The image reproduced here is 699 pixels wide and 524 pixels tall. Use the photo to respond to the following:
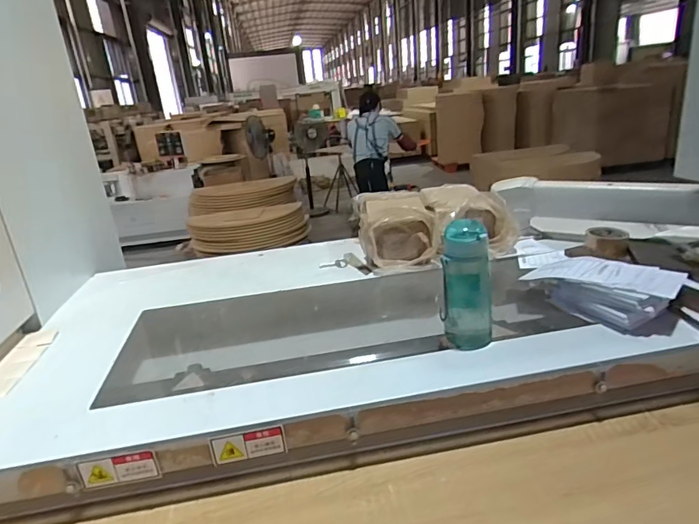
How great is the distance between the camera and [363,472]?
0.658m

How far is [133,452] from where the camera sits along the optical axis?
0.620m

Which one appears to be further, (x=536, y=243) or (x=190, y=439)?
(x=536, y=243)

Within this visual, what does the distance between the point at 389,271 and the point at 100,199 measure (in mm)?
836

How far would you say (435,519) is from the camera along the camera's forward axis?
58.1cm

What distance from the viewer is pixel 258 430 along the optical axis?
0.639m

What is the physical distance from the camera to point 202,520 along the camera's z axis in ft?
2.020

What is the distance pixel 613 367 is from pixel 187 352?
29.51 inches

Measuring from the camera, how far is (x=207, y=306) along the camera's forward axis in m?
0.960

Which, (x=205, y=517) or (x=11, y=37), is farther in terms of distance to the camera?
(x=11, y=37)

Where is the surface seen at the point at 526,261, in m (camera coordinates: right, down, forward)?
(0.397, -0.002, 1.059)

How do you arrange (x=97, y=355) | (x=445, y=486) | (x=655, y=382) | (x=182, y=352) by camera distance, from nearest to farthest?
1. (x=445, y=486)
2. (x=655, y=382)
3. (x=97, y=355)
4. (x=182, y=352)

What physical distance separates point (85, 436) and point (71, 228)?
70.1cm

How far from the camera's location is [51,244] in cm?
110.1

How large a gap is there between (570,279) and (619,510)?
37.0 centimetres

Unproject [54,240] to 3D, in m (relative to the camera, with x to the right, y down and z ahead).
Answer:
(-0.688, -0.050, 1.104)

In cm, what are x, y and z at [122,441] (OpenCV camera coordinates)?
(-30.0, 23.6, 62.4)

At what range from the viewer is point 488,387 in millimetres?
693

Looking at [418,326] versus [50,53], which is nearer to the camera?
[418,326]

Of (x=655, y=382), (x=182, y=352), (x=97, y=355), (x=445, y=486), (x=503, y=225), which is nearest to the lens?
(x=445, y=486)

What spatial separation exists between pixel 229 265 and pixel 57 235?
40.0cm

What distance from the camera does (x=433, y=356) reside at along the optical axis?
763 millimetres

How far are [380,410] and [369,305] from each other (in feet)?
1.346
